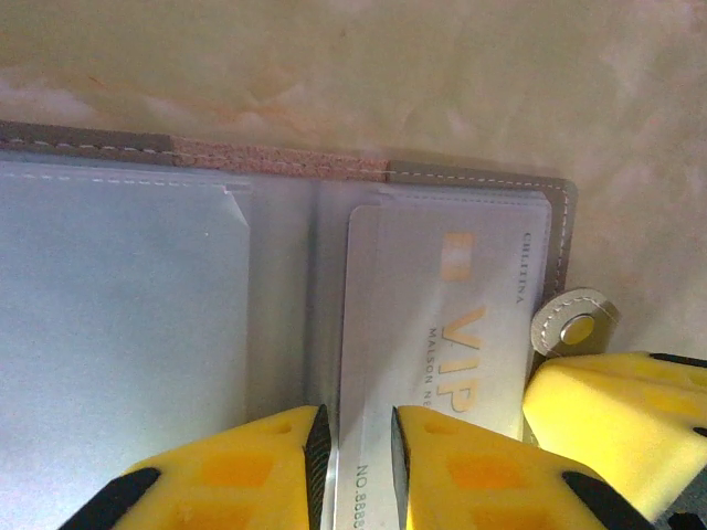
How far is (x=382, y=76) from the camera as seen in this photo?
3.70 inches

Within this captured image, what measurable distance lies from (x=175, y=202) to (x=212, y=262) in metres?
0.01

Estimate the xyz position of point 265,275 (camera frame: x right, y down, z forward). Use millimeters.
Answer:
(-17, 2, 83)

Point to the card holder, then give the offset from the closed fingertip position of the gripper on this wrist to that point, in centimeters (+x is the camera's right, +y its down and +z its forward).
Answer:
[166,331], offset (-3.4, -1.8, -2.0)

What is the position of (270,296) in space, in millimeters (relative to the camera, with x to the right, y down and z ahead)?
(-16, 6, 84)

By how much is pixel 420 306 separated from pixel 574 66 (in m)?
0.08

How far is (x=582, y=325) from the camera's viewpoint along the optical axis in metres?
0.12

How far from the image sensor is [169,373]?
77 mm

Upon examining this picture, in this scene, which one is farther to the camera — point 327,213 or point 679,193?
point 679,193

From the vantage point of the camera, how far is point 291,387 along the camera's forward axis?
90 millimetres

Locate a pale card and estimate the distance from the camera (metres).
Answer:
(442,320), 0.101 metres

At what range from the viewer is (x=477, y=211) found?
10.0 centimetres

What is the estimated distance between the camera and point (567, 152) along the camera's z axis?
4.75 inches

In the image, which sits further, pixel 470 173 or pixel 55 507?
pixel 470 173

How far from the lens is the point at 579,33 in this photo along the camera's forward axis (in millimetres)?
116

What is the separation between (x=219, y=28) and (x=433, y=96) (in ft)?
0.16

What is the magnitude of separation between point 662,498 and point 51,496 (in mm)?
114

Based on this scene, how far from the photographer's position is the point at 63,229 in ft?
0.22

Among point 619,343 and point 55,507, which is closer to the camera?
point 55,507
